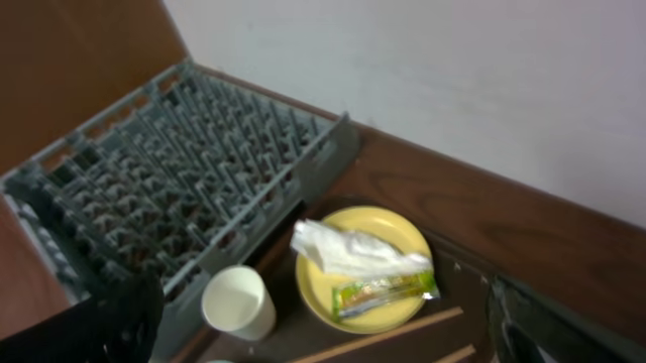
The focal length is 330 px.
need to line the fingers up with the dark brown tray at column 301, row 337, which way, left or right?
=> Left.
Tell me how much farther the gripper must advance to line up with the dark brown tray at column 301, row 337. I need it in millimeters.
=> I'd say 227mm.
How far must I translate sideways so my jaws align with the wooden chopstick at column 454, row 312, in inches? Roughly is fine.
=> My estimate is 7in to the right.
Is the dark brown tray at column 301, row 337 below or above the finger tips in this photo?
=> In the photo, the dark brown tray at column 301, row 337 is below the finger tips.
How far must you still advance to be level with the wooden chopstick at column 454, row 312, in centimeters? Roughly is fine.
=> 23cm forward.
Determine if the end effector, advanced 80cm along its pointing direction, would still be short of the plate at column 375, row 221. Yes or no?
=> no
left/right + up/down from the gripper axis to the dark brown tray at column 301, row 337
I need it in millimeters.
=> Go 26mm to the left and 289mm down.
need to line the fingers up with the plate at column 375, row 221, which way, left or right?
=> From what I can see, right.
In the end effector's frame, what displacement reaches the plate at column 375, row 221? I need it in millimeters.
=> You'd move 83mm to the right, 194mm down and 358mm forward.
